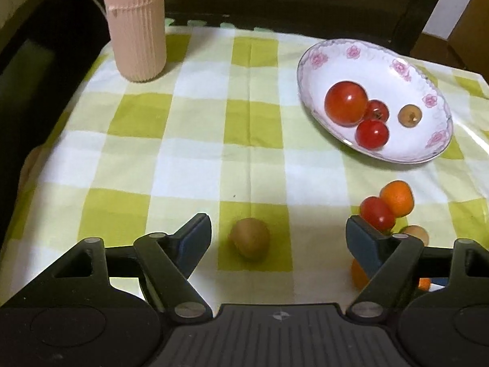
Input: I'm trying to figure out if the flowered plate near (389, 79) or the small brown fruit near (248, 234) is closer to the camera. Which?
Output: the small brown fruit
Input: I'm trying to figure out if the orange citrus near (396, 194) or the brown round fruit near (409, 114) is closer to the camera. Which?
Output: the orange citrus
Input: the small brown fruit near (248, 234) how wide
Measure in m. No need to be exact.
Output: Looks like 0.03 m.
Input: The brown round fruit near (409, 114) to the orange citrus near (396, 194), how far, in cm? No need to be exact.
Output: Close to 11 cm.
